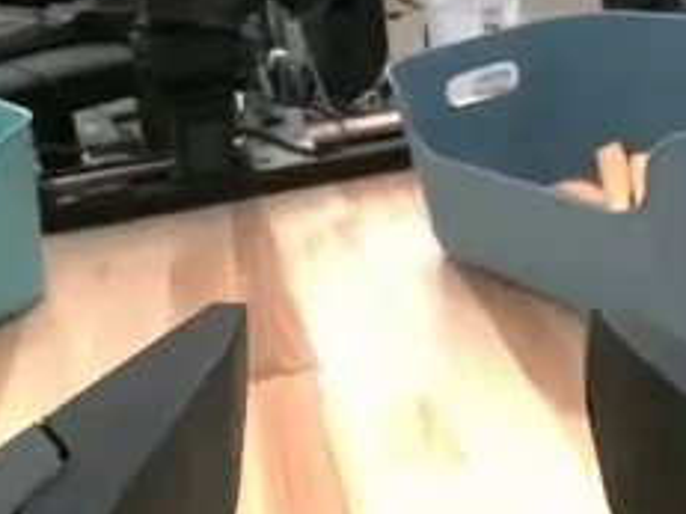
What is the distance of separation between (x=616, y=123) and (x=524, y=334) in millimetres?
233

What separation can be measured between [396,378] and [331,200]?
10.80 inches

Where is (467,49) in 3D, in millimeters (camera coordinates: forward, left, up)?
(640, -84, 141)

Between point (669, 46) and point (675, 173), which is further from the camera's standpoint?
point (669, 46)

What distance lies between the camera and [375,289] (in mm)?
553

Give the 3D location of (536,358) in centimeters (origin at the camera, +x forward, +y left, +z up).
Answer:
(46.2, -9.1, -4.7)

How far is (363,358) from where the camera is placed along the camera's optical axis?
0.483m

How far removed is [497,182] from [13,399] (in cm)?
27.4

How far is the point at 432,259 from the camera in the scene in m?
0.582

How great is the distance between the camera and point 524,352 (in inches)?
18.50

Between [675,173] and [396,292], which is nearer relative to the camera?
[675,173]

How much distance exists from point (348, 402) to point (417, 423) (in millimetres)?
37

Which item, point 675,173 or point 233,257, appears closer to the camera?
point 675,173

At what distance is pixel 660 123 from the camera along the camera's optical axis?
620 millimetres

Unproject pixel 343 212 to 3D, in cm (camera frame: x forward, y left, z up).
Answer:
(68.3, 0.0, 3.3)

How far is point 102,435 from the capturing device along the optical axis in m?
0.074

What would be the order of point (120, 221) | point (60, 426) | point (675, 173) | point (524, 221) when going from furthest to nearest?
1. point (120, 221)
2. point (524, 221)
3. point (675, 173)
4. point (60, 426)

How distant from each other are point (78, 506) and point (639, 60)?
2.012 ft

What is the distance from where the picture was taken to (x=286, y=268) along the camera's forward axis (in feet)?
1.981

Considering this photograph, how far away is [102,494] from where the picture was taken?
0.213 feet

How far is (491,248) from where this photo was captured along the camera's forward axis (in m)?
0.539

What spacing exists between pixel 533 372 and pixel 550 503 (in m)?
0.093

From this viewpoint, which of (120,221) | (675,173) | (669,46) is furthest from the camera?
(120,221)
